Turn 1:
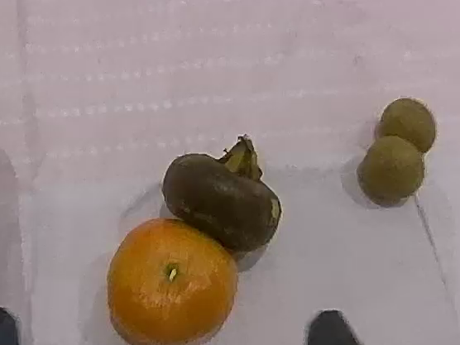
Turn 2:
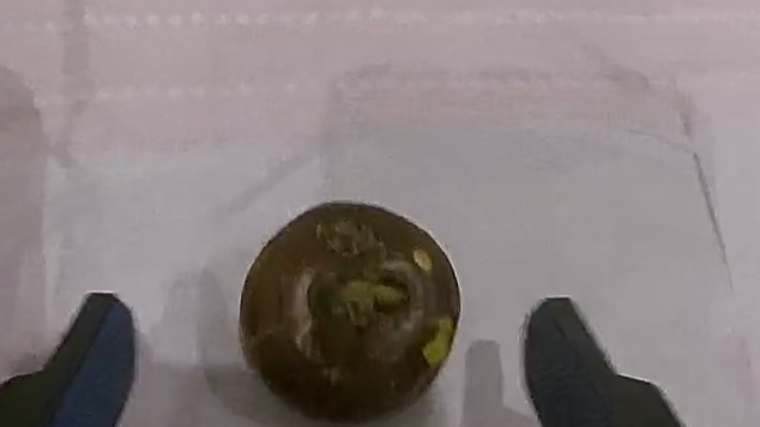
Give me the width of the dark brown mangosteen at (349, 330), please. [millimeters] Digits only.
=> 39
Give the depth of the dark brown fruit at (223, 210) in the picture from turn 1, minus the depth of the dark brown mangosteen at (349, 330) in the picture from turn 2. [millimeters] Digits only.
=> 31
